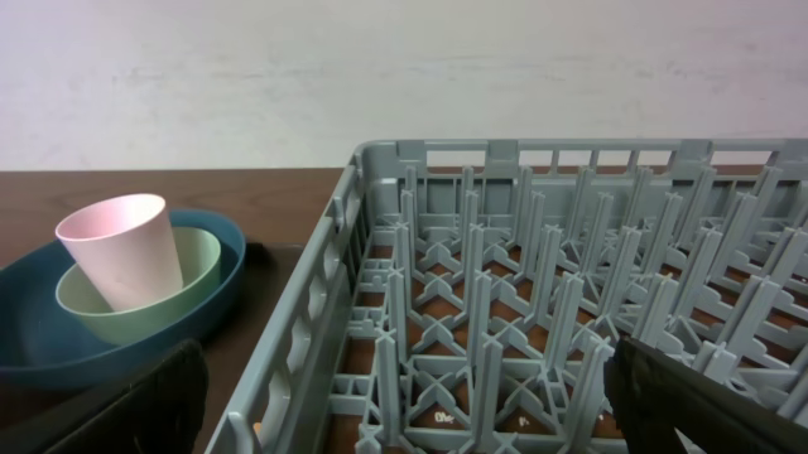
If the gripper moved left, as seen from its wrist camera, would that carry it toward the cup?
Yes

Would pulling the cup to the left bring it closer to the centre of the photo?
No

